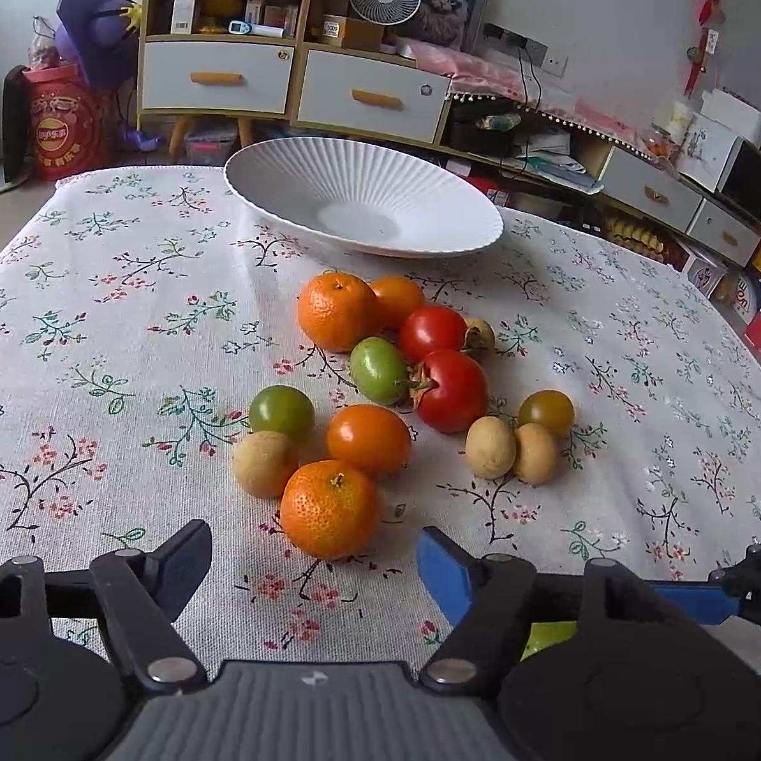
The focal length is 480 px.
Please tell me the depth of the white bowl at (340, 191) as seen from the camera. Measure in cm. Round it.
36 cm
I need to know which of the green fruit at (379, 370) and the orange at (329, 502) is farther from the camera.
the green fruit
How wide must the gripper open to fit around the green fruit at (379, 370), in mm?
25 mm
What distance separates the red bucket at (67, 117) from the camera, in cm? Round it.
92 cm
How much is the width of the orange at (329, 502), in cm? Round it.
3 cm
